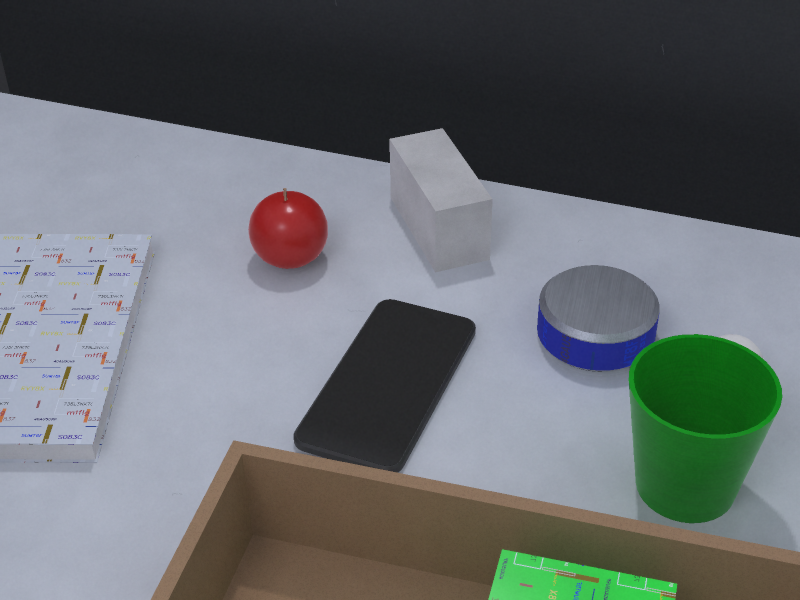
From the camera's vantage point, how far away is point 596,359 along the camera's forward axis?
0.88 meters

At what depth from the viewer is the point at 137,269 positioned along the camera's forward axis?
963 mm

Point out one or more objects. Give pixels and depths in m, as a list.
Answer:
- cup (703, 403): 0.811 m
- block (440, 199): 0.959 m

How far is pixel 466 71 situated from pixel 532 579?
2.065 ft

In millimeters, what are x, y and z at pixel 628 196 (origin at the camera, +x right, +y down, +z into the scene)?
(217, -98, 1211)

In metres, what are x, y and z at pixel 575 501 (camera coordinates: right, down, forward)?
(0.111, 0.127, 0.804)

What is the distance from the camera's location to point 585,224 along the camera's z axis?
1.03m

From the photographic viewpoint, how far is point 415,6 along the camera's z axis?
1161 mm

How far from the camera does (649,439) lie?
75.2 centimetres

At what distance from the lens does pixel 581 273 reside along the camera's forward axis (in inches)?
36.41

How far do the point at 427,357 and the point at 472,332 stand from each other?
0.04 metres

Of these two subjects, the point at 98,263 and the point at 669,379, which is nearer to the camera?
the point at 669,379

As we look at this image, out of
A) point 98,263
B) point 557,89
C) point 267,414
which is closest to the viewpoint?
point 267,414

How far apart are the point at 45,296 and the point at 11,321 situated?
0.110 ft

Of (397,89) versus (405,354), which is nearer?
(405,354)

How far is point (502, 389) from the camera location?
2.898 feet

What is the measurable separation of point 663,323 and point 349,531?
31.1 centimetres

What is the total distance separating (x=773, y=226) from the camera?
46.41 inches
